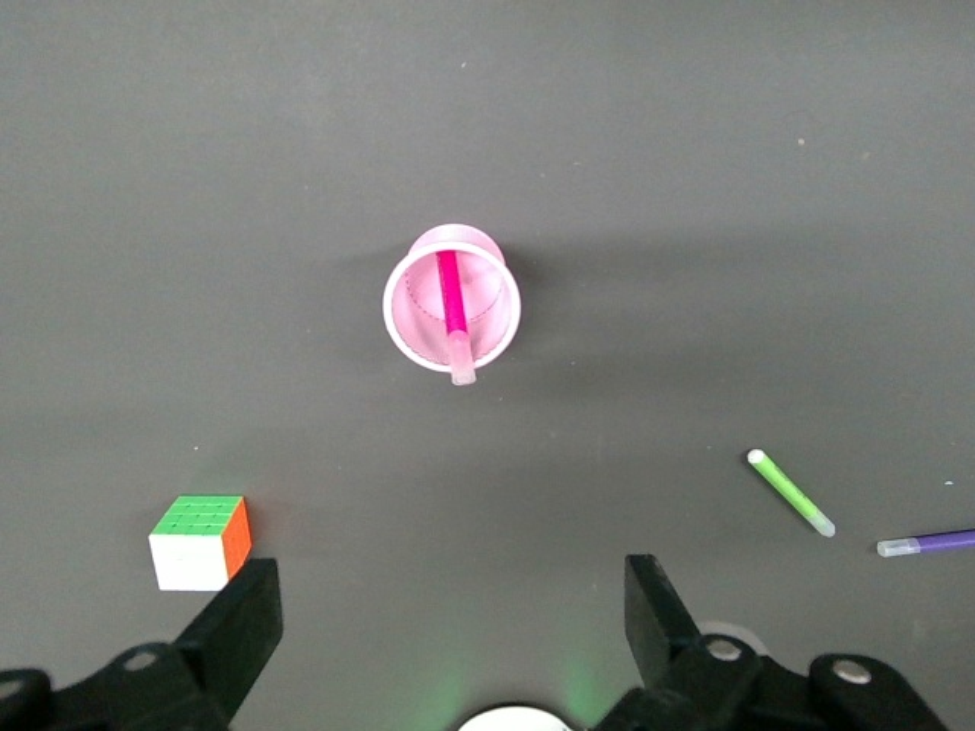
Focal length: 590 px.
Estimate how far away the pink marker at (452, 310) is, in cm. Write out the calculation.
Physical size ≈ 8.8 cm
Edges: (444, 252), (464, 384)
Size in the image = √((464 − 444)² + (384 − 252)²) = 134 px
Distance = focal length × physical size ÷ size in the image = 590 × 8.8 ÷ 134 = 38.7 cm
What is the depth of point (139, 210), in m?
0.45
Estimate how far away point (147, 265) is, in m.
0.47
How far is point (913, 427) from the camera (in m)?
0.55
